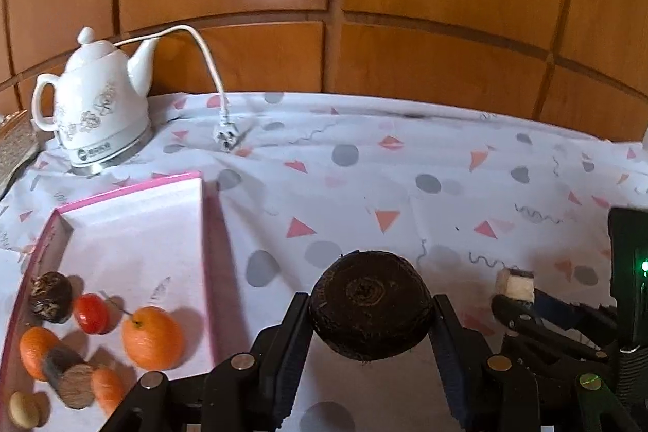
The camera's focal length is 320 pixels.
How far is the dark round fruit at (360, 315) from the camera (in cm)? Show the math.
Physical span ≈ 4.1 cm
Edges: (327, 344), (414, 269)
Span in pixels = √((414 - 327)² + (344 - 269)²) = 115 px
Distance = focal length × physical span / span in pixels = 320 × 4.1 / 115 = 11.4 cm
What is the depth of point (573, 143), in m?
0.504
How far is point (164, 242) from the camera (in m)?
0.232
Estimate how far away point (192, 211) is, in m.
0.264
